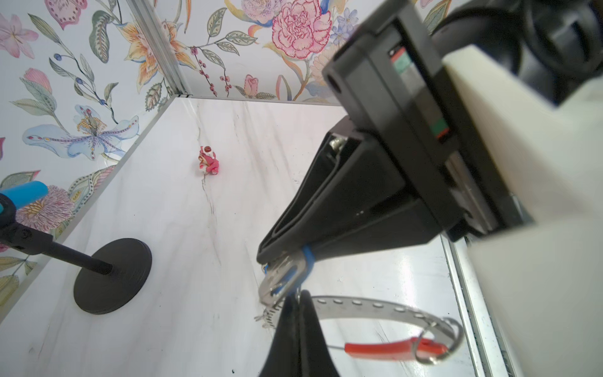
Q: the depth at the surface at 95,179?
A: 19.8in
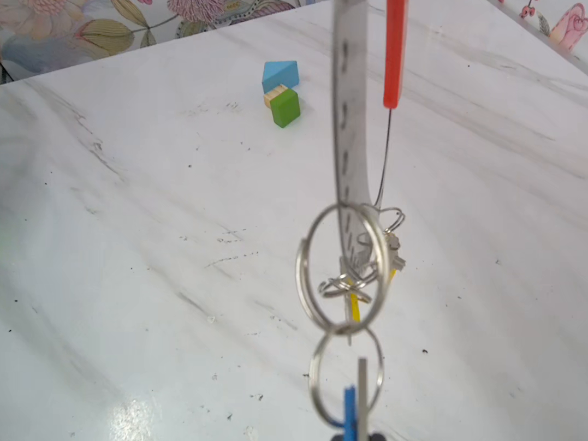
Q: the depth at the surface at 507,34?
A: 20.2in
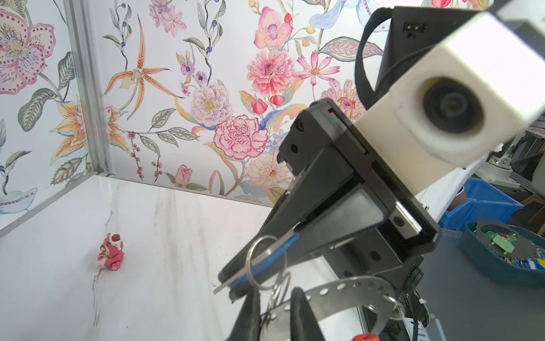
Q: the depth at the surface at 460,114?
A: 2.9in
